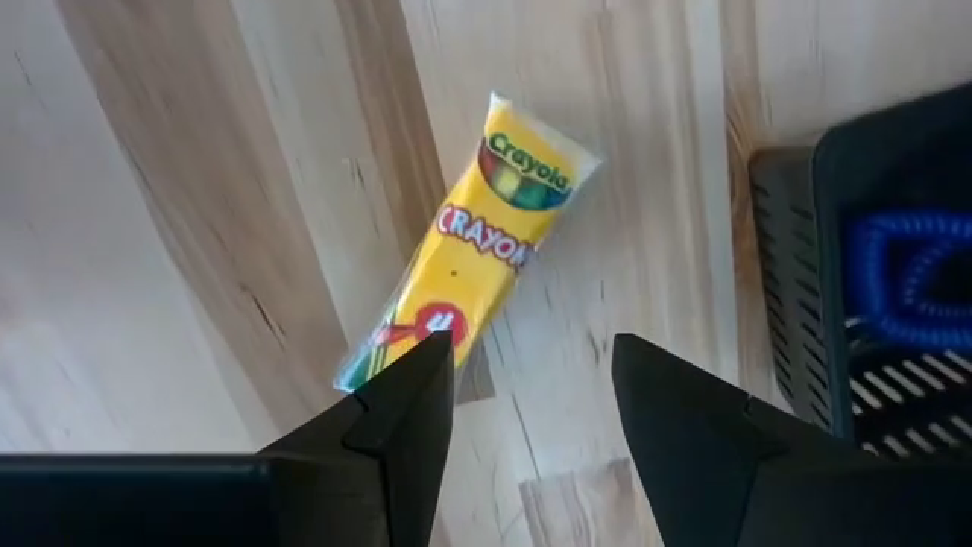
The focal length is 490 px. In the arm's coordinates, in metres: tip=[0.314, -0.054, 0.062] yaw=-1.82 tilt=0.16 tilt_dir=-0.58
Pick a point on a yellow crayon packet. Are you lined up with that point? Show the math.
Yellow crayon packet: pixel (468, 242)
Where the gripper would land: (511, 303)
Gap right in the image ≈ -0.013 m
Gap up in the image ≈ 0.023 m
Image right, in the arm's axes = (cos(yaw), sin(yaw)) = (cos(-1.82), sin(-1.82)) = (-0.247, -0.969)
Image up, in the arm's axes = (-sin(yaw), cos(yaw)) = (0.969, -0.247)
Move = gap right × image right + gap up × image up = -0.013 × (-0.247, -0.969) + 0.023 × (0.969, -0.247) = (0.025, 0.007) m
Target = tip + move = (0.314, -0.054) + (0.025, 0.007) = (0.339, -0.047) m
Length of the move = √(0.025² + 0.007²) = 0.026 m
Lined up (within 0.02 m)? 0.026 ≥ 0.02, so no
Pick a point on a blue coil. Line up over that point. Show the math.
Blue coil: pixel (904, 266)
Where the gripper would land: (511, 303)
Gap right in the image ≈ 0.127 m
Gap up in the image ≈ 0.012 m
Image right, in the arm's axes = (cos(yaw), sin(yaw)) = (cos(-1.82), sin(-1.82)) = (-0.247, -0.969)
Image up, in the arm's axes = (-sin(yaw), cos(yaw)) = (0.969, -0.247)
Move = gap right × image right + gap up × image up = 0.127 × (-0.247, -0.969) + 0.012 × (0.969, -0.247) = (-0.020, -0.126) m
Target = tip + move = (0.314, -0.054) + (-0.020, -0.126) = (0.294, -0.180) m
Length of the move = √((-0.020)² + (-0.126)²) = 0.128 m
Lined up before the move (within 0.02 m)? 0.128 ≥ 0.02, so no
